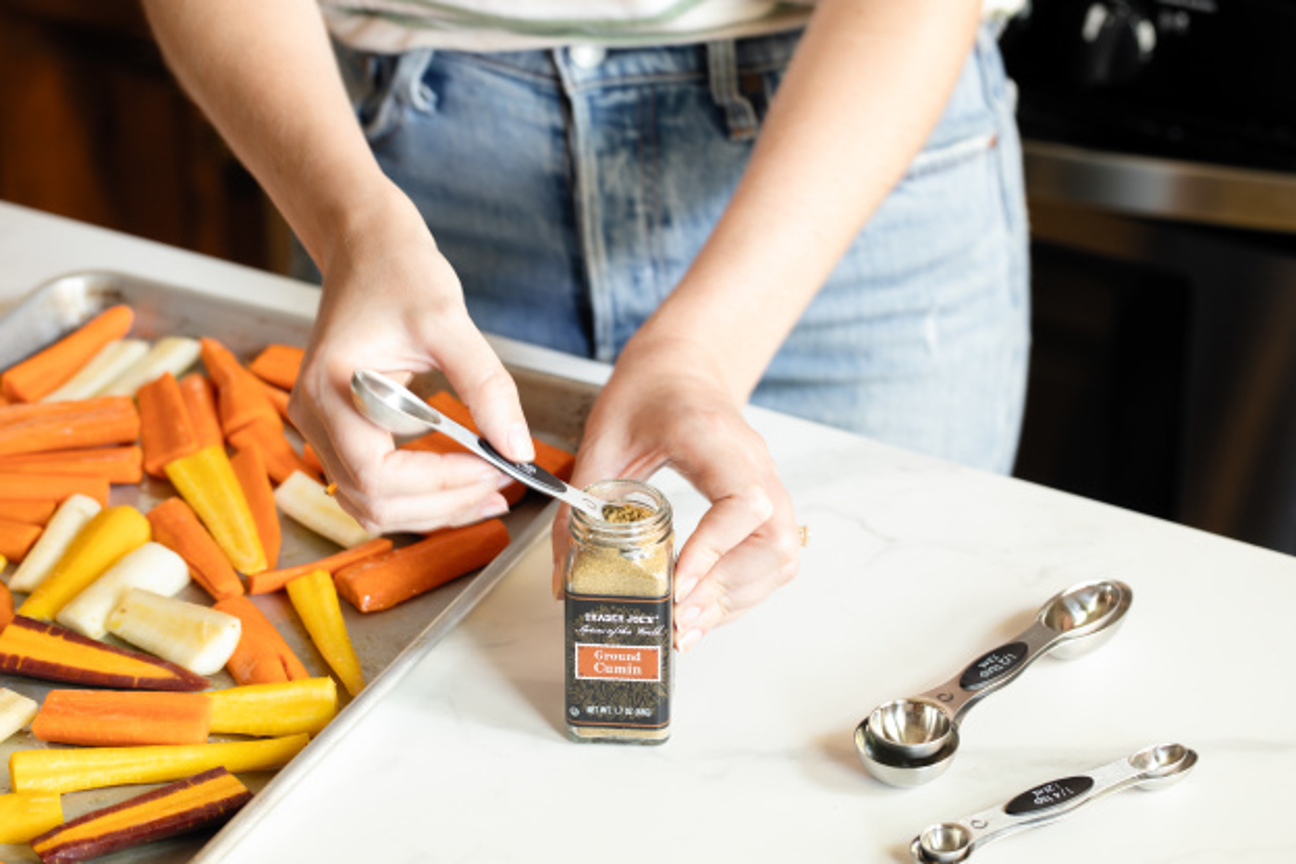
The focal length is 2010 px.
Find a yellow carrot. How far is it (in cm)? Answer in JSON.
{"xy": [144, 763], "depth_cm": 80.8}
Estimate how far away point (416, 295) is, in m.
0.835
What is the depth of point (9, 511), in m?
0.957
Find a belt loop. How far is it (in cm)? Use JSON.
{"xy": [730, 90], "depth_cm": 107.0}
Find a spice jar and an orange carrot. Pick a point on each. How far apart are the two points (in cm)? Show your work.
Spice jar: pixel (619, 617), depth ≈ 77.5 cm
Orange carrot: pixel (121, 717), depth ≈ 82.5 cm
Offset across the image ≈ 21.1 cm
Depth offset = 82.5 - 77.5 = 5.0 cm
Straight-line distance = √(offset across the image² + depth offset²) = √(21.1² + 5.0²) = 21.7 cm
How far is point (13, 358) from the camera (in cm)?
108.5
